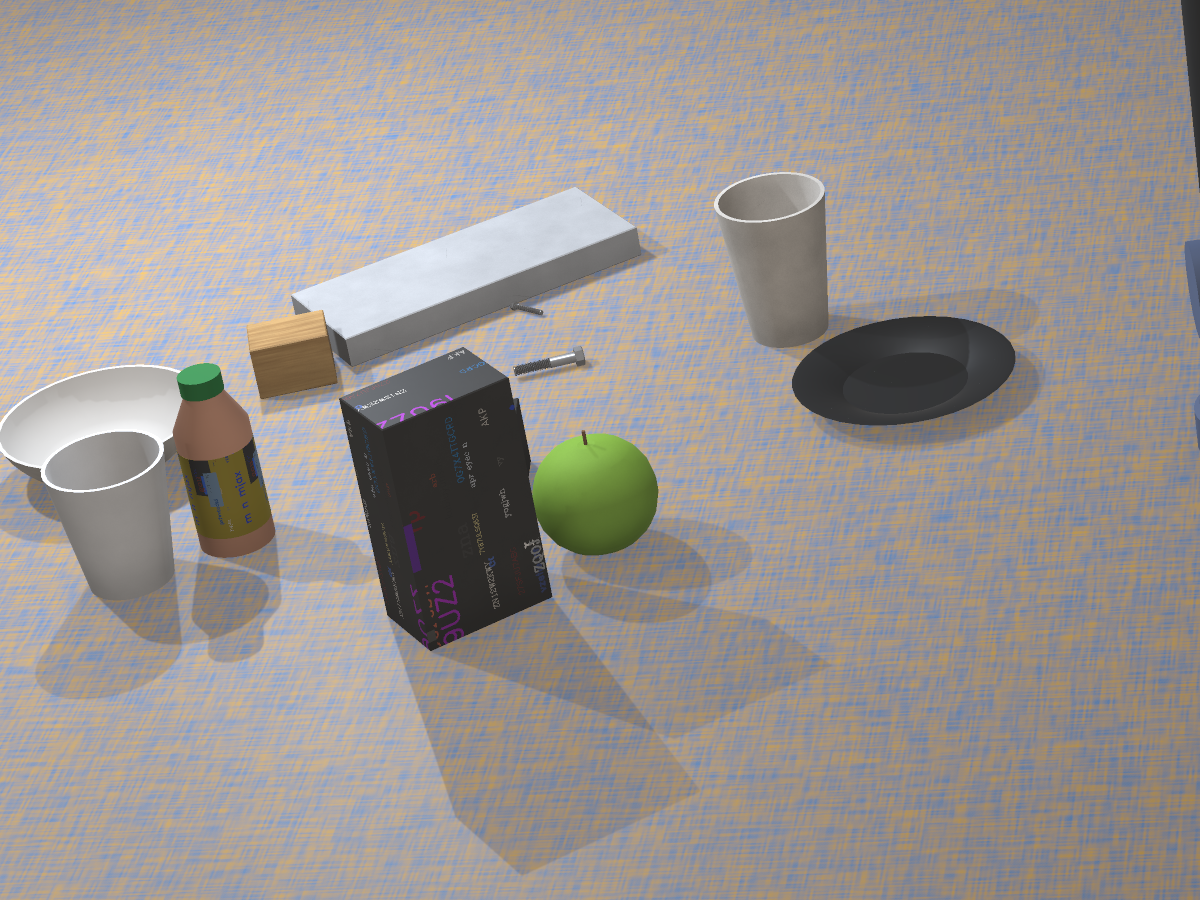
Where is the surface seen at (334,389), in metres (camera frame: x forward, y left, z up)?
(2.951, 0.194, 0.044)

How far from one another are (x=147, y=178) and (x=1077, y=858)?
1.317 metres

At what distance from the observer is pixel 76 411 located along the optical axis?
2946 mm

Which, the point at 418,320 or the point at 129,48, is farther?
the point at 129,48

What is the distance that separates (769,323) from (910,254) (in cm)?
16.1

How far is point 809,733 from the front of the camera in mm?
2448

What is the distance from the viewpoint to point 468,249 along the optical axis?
306.4 cm

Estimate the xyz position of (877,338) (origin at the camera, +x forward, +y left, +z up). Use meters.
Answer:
(2.857, -0.197, 0.079)

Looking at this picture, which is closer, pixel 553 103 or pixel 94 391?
pixel 94 391

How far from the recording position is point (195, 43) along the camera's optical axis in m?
3.584

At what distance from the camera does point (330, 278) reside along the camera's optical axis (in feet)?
10.225

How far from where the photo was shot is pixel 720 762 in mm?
2436

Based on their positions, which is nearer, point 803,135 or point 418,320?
point 418,320

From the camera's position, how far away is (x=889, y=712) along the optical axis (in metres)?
2.453

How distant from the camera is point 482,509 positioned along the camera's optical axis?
8.484ft

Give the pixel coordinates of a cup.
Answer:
[115,510]

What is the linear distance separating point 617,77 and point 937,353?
621mm

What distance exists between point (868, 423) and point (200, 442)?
453 mm
